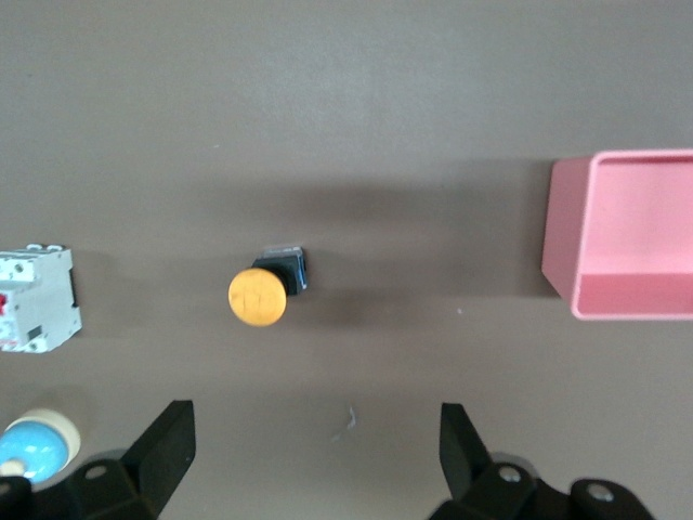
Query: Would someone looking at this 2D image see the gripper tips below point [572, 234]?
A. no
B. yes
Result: B. yes
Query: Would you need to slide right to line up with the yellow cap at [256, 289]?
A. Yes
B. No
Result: B. No
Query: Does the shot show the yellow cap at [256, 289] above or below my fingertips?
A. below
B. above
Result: B. above
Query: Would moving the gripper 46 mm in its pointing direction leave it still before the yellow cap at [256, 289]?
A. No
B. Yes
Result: B. Yes
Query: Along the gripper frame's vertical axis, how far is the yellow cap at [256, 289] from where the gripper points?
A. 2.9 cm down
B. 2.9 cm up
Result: B. 2.9 cm up
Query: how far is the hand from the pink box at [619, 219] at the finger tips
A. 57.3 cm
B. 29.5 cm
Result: B. 29.5 cm
